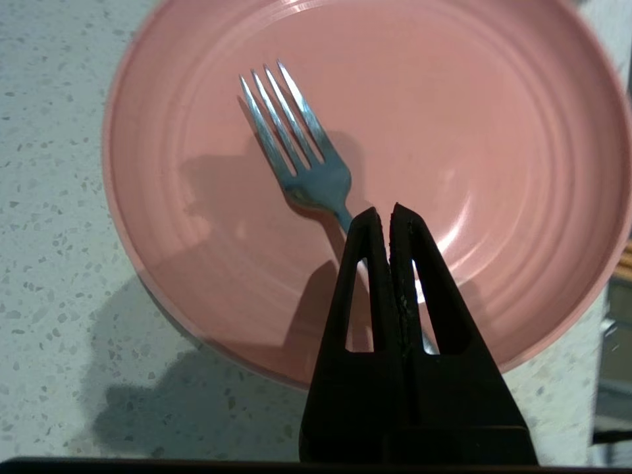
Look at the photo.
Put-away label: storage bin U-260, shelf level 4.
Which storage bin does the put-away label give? The label gives storage bin U-260.
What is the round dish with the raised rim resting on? A speckled countertop
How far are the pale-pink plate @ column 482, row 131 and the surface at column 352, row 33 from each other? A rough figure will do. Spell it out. Seventy-seven millimetres.
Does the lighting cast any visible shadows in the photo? Yes, there are clear shadows across the dish and the surface beneath it.
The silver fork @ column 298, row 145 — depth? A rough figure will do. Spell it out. One hundred eighty-one millimetres.
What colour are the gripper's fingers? Black
